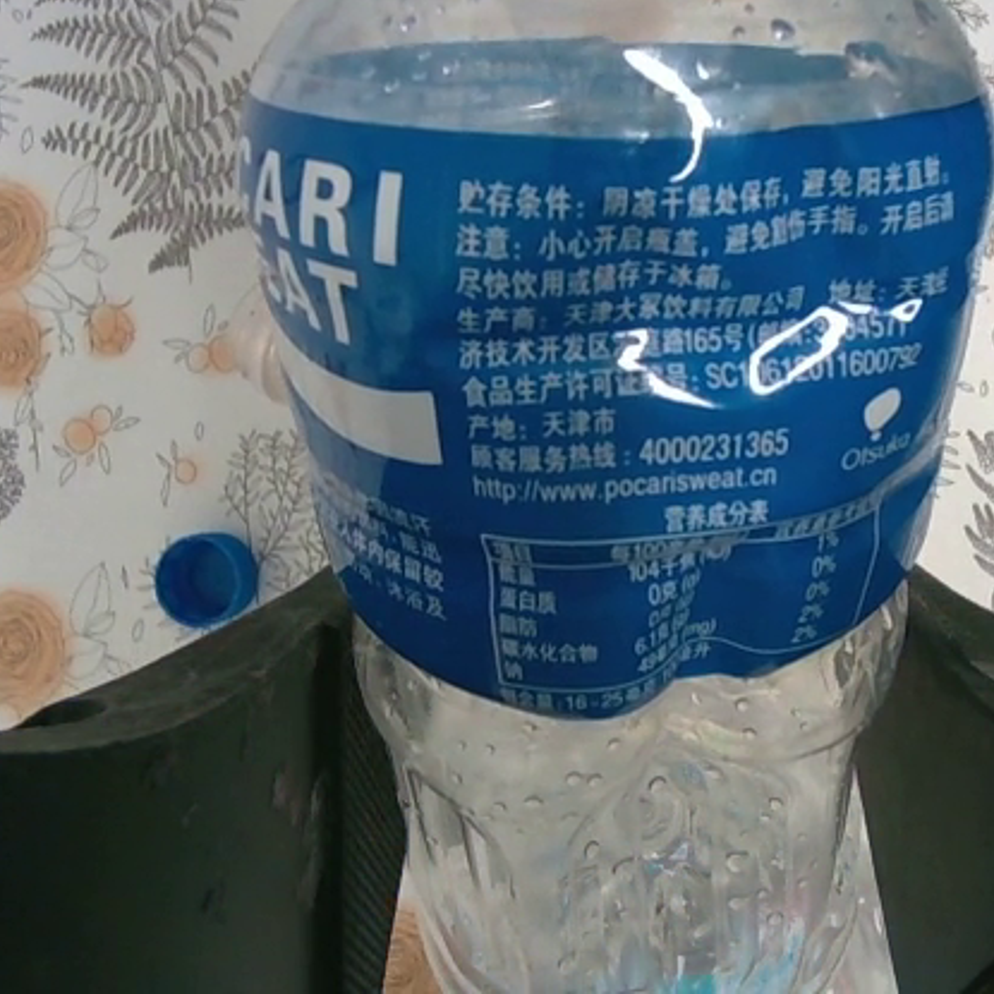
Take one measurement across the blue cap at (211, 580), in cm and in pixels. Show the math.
Physical size ≈ 3.3 cm
Edges: (156, 580), (257, 580)
Size in the image = 257 - 156 = 101 px
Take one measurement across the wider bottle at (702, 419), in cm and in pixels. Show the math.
Physical size ≈ 5.4 cm
Edges: (298, 419), (944, 419)
Size in the image = 944 - 298 = 646 px
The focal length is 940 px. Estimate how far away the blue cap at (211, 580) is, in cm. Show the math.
Depth = focal length · physical size / size in the image = 940 · 3.3 / 101 = 30.7 cm
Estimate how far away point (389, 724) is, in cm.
10.0
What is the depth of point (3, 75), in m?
0.338
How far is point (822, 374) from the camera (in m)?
0.067
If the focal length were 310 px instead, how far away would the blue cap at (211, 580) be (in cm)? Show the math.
Depth = focal length · physical size / size in the image = 310 · 3.3 / 101 = 10.1 cm
